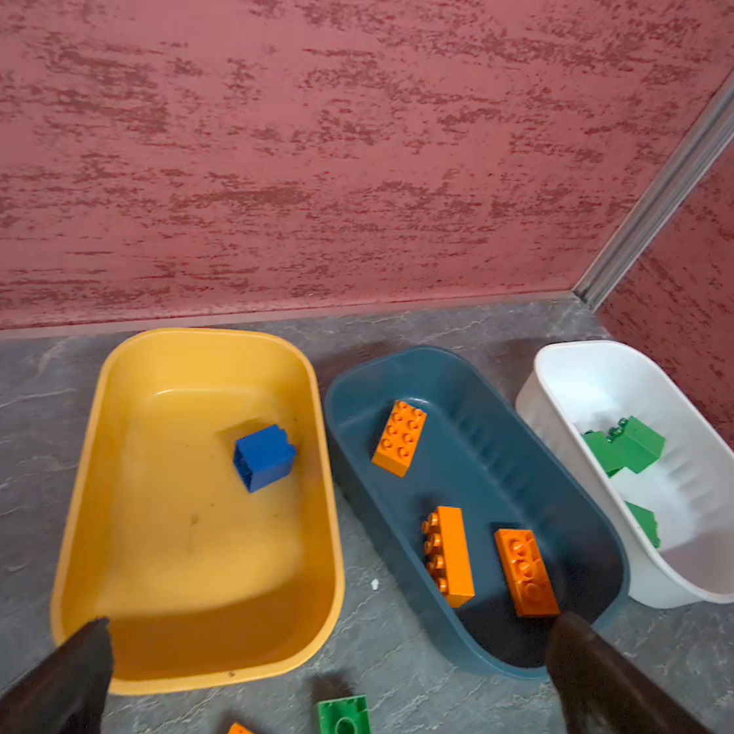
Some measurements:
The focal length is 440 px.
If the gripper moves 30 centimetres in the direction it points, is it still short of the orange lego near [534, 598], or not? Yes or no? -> No
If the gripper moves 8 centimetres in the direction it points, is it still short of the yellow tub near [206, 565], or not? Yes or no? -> Yes
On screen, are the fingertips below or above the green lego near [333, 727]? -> Above
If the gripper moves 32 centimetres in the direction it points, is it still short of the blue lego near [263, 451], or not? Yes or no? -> No
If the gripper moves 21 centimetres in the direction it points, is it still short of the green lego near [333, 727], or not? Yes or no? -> No
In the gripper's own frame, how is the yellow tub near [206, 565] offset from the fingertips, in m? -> Left by 0.088 metres; down by 0.165 metres; forward by 0.175 metres
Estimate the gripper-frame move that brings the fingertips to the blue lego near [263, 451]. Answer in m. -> Left by 0.050 metres; down by 0.111 metres; forward by 0.234 metres
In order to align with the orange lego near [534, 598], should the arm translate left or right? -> Right
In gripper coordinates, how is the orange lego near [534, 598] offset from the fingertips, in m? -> Right by 0.163 metres; down by 0.205 metres; forward by 0.179 metres
